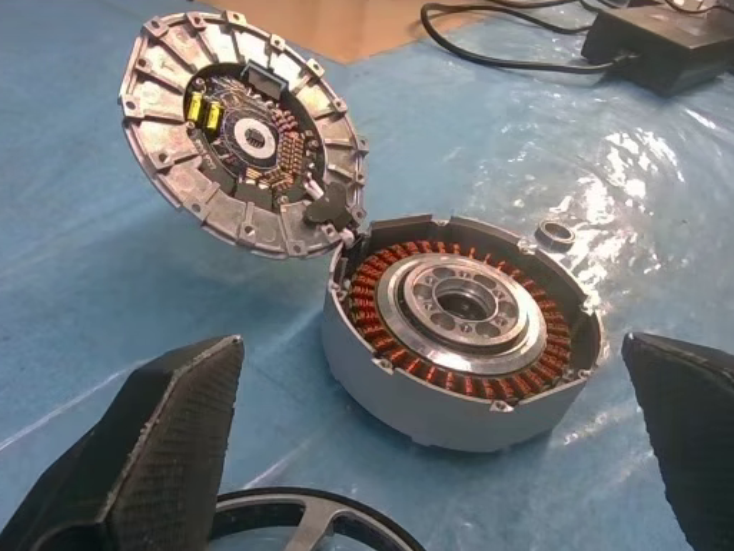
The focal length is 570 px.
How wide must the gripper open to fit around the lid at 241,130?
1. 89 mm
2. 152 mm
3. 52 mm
1. 89 mm
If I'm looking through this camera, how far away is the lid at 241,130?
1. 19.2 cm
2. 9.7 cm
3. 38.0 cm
1. 19.2 cm
